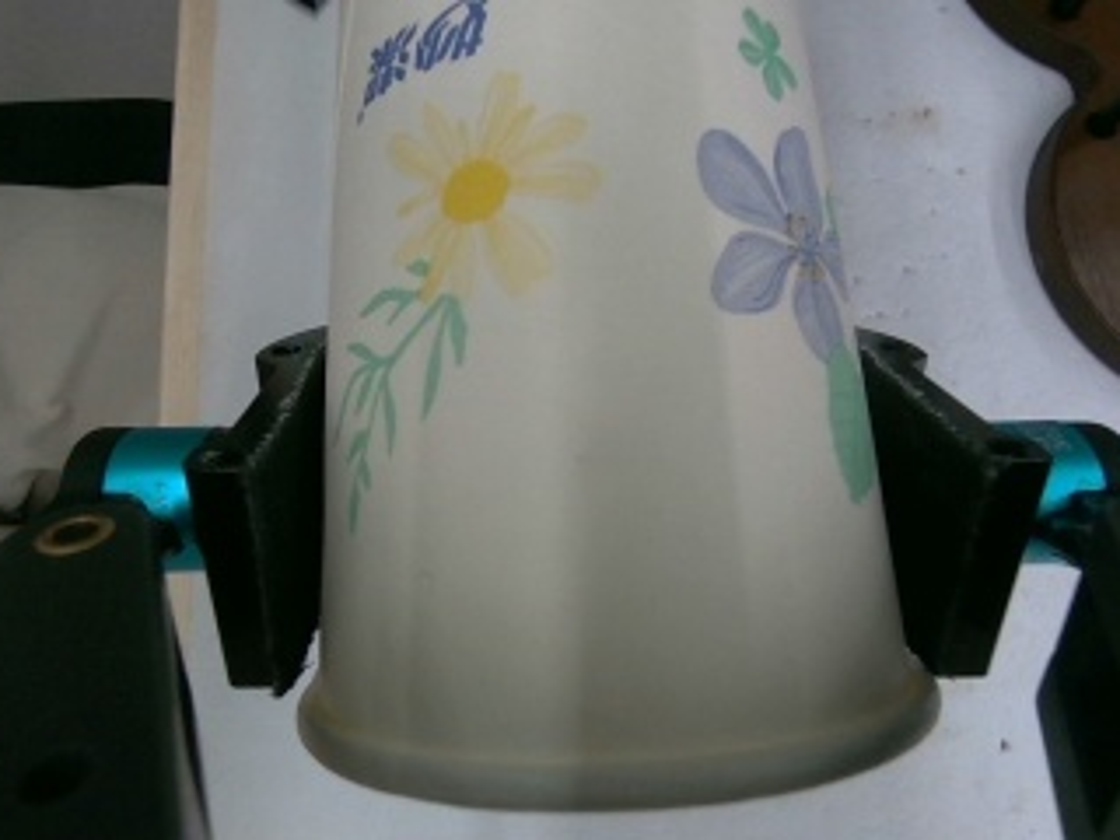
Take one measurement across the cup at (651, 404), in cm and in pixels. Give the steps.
Actual size ≈ 5.6 cm
Opposite edges: (327, 404), (866, 404)
Size in pixels = 866 - 327 = 539 px
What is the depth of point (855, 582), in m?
0.072
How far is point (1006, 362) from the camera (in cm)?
20.5
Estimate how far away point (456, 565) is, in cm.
6.7
